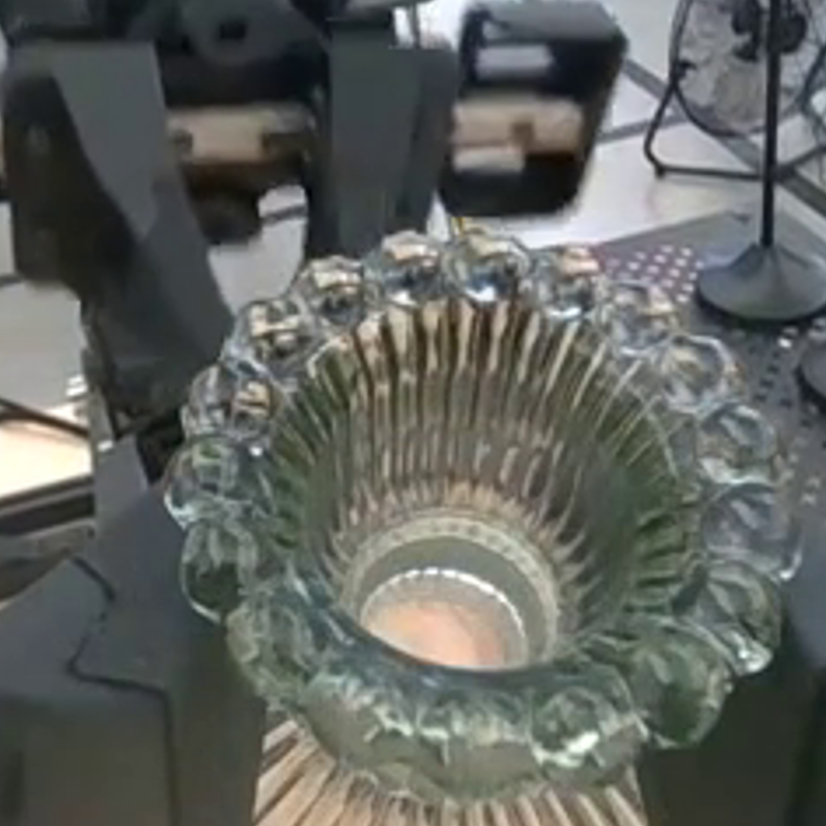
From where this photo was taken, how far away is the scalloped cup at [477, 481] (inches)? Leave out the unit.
3.4
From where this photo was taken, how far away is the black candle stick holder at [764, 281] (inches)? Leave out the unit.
22.0
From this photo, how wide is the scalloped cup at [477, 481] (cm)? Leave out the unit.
4.0
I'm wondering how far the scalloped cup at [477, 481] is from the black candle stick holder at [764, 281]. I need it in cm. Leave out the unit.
51.7
